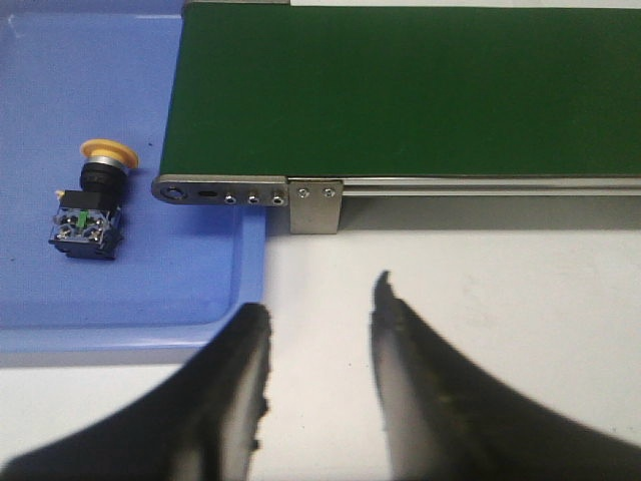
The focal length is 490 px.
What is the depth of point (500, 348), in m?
0.33
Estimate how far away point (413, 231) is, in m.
0.37
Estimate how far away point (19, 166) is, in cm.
36.7
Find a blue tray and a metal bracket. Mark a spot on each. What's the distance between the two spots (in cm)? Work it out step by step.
Blue tray: pixel (87, 65), depth ≈ 41.4 cm
Metal bracket: pixel (314, 199), depth ≈ 31.0 cm
Gap across the image ≈ 22.2 cm
Depth gap = 41.4 − 31.0 = 10.4 cm
Total distance = √(gap across the image² + depth gap²) = √(22.2² + 10.4²) = 24.5 cm
